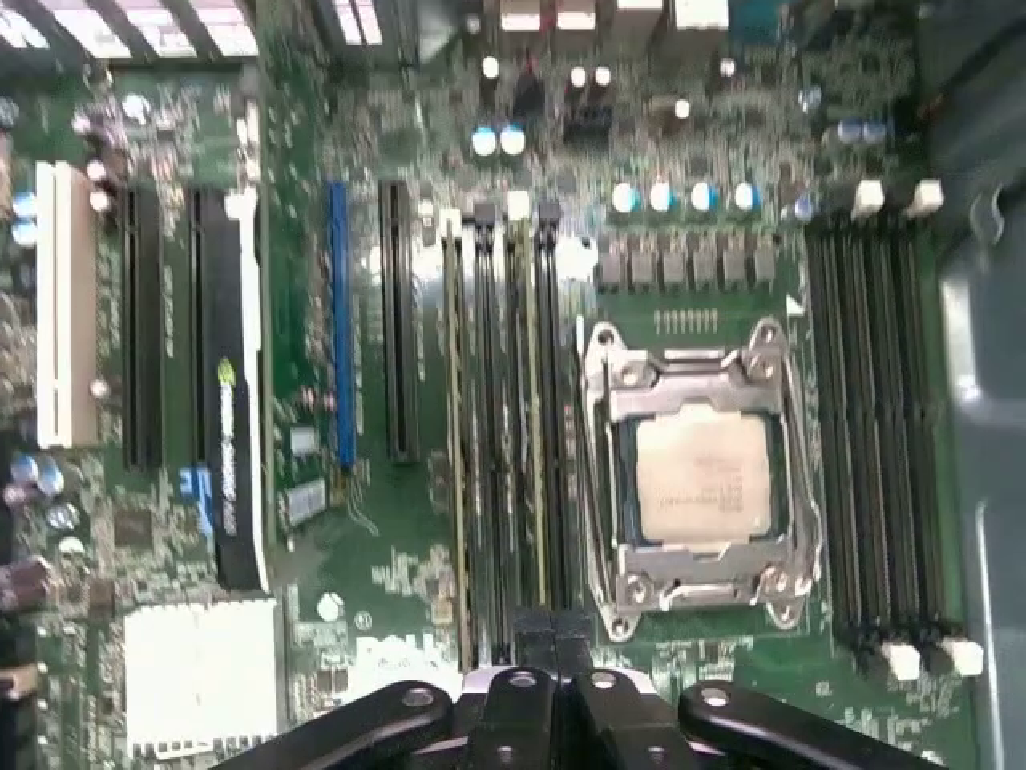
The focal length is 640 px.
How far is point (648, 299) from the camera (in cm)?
21.3
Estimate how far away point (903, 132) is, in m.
0.22
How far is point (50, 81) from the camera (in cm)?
20.6
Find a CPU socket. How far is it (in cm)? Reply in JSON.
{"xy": [696, 474], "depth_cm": 20.4}
